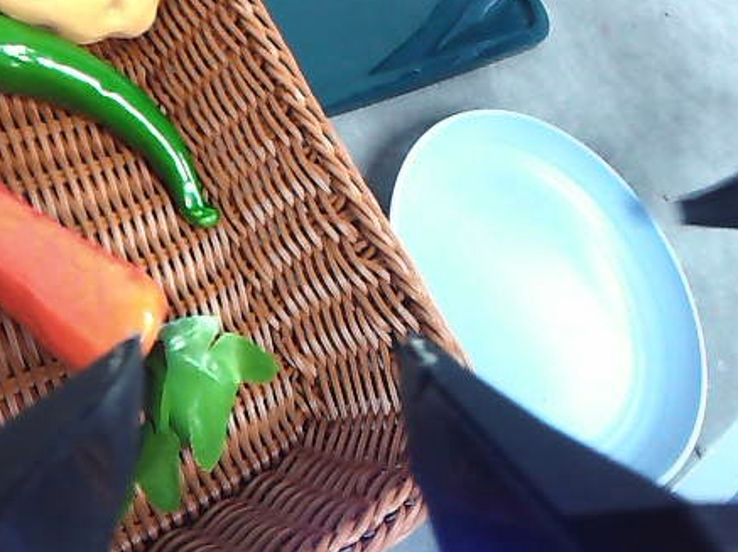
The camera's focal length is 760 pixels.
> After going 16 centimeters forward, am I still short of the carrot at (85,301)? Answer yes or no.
No.
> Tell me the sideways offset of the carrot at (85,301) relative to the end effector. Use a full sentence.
The sideways correction needed to align the end effector with the carrot at (85,301) is 59 millimeters left.
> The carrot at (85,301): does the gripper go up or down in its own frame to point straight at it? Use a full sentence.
To aim directly at the carrot at (85,301), the end effector must shift, in its own frame, down.
